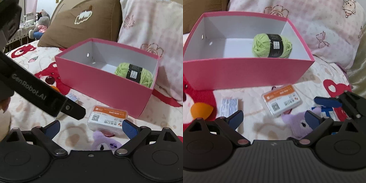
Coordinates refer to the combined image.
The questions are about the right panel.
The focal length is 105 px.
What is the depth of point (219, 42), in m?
0.302
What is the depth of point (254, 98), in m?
0.260
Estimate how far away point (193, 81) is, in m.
0.176
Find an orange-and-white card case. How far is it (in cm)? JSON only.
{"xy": [281, 102], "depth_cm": 24.8}
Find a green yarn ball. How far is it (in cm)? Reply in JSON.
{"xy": [272, 45], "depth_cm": 27.3}
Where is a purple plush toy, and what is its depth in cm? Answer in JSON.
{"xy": [294, 123], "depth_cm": 23.5}
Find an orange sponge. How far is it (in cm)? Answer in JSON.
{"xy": [201, 110], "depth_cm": 18.0}
